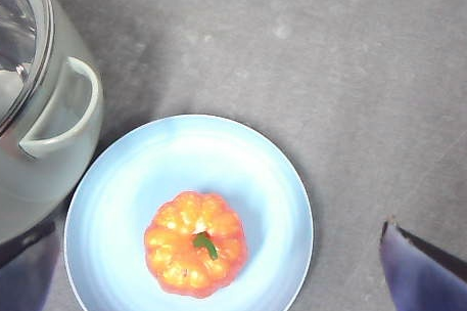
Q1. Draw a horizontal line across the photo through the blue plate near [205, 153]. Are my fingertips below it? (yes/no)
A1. Yes.

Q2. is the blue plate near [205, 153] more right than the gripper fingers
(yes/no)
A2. no

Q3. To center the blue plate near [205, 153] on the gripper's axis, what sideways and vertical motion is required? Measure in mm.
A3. Go 14 mm to the left and 85 mm down.

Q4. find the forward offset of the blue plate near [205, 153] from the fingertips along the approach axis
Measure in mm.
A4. Close to 268 mm.

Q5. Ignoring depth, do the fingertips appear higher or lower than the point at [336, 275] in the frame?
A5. In the frame, the fingertips appear higher than the point at [336, 275].

